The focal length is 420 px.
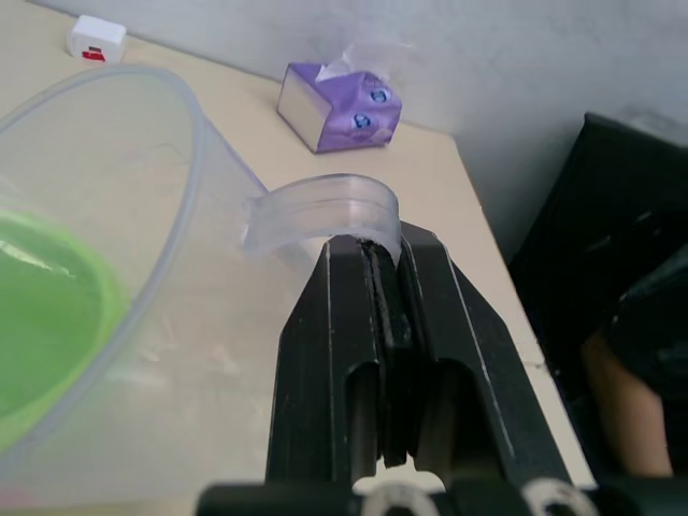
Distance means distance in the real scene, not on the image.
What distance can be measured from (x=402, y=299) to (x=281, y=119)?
1.624 feet

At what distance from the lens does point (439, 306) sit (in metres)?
0.063

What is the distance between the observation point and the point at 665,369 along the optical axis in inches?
20.95

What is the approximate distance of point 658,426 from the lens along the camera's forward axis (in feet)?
1.819

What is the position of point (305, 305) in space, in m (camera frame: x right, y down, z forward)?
(-0.006, 0.008, 0.064)

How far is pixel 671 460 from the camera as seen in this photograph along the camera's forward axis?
576 millimetres

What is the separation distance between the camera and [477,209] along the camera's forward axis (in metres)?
0.561

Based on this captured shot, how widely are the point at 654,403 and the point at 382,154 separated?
1.618 ft

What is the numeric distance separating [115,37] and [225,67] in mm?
134

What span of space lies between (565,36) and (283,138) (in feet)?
1.367

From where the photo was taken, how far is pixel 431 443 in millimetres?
63

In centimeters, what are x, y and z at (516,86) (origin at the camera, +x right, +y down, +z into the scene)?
(25.4, -24.8, 61.2)

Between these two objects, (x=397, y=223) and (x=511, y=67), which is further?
(x=511, y=67)

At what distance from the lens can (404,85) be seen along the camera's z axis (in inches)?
23.04

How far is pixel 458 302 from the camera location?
0.064m

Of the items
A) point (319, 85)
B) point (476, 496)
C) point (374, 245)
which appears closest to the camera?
point (476, 496)

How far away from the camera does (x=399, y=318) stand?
2.51 inches

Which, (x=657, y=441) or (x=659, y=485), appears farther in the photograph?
(x=657, y=441)

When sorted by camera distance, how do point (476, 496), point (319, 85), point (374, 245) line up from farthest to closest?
point (319, 85) > point (374, 245) > point (476, 496)

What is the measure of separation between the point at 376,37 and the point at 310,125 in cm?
16.6

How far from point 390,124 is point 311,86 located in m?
0.114

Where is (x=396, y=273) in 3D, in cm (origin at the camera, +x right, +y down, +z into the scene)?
(0.9, 0.3, 7.1)

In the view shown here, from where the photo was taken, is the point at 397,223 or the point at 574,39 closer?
the point at 397,223
